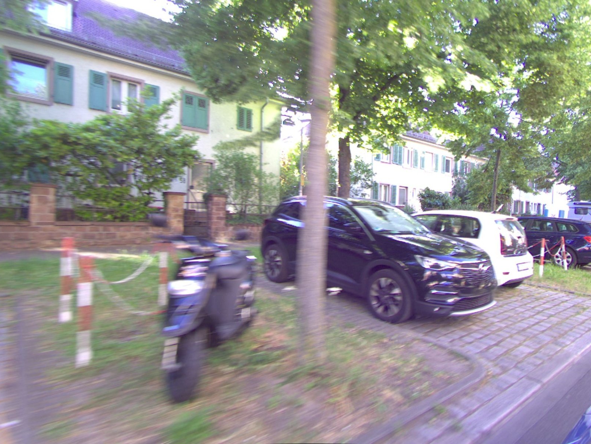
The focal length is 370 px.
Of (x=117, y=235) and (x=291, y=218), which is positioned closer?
(x=291, y=218)

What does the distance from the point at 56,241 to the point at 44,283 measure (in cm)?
491

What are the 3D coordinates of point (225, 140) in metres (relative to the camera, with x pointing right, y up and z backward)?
(-0.81, 0.92, -4.34)

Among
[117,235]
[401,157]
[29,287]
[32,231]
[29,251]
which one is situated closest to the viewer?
[29,287]

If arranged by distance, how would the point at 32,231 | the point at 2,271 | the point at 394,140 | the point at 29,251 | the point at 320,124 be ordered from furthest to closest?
the point at 394,140 → the point at 32,231 → the point at 29,251 → the point at 2,271 → the point at 320,124

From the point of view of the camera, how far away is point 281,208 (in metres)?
6.98

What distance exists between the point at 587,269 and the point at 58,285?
1174 cm

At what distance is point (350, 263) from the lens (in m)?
5.44

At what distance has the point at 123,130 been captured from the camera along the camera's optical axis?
10281 millimetres

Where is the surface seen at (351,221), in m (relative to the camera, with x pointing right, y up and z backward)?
(0.84, 0.01, -5.36)

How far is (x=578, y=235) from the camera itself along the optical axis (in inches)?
405

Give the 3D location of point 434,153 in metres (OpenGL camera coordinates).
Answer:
(10.69, 5.08, -27.68)

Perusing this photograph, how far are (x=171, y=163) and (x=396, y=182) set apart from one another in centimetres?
1768

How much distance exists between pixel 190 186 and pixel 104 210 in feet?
17.7

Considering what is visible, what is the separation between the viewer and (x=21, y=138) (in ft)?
31.1

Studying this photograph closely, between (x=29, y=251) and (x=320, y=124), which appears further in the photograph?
(x=29, y=251)

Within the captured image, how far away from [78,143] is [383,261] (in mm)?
8961

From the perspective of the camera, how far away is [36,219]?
9.66 metres

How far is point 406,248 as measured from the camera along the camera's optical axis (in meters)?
4.61

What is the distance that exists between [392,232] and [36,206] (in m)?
9.14

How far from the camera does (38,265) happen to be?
6670 millimetres

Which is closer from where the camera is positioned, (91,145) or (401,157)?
(91,145)

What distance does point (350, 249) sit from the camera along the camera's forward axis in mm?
5296
